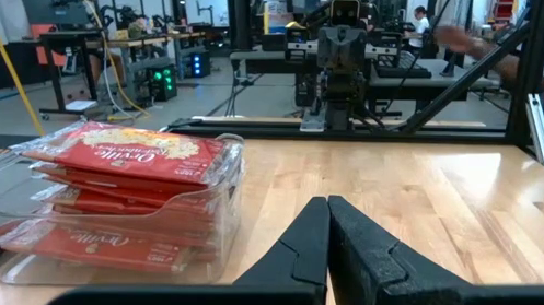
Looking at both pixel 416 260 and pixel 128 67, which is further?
pixel 128 67

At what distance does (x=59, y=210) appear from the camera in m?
0.349

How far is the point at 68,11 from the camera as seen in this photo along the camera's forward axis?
13.279 ft

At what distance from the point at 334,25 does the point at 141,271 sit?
0.469m

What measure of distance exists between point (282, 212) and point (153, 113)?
403.1 cm

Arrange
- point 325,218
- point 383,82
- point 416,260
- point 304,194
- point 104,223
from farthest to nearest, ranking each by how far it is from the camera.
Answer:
point 383,82 → point 304,194 → point 104,223 → point 325,218 → point 416,260

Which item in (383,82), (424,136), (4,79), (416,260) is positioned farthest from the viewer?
(4,79)

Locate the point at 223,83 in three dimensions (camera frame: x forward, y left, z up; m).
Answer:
(5.434, 0.716, 1.040)

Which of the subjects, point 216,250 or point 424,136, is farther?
point 424,136

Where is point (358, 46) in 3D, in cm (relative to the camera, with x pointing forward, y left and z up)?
(53.8, -13.3, 16.3)

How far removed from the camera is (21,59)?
461.3cm

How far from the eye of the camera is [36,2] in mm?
3913

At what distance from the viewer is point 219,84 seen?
17.913 feet

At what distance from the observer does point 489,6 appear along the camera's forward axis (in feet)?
15.477

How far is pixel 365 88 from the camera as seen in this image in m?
0.728

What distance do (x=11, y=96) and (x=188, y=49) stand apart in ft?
8.121

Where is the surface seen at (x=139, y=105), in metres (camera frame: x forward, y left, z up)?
(4.533, 1.638, 0.584)

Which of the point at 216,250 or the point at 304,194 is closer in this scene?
the point at 216,250

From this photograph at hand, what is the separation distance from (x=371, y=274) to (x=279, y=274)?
1.6 cm

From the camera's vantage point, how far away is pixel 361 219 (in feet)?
0.281

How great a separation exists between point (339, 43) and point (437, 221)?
29.0 centimetres

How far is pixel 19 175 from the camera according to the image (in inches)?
15.20

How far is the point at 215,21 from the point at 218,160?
5197 mm
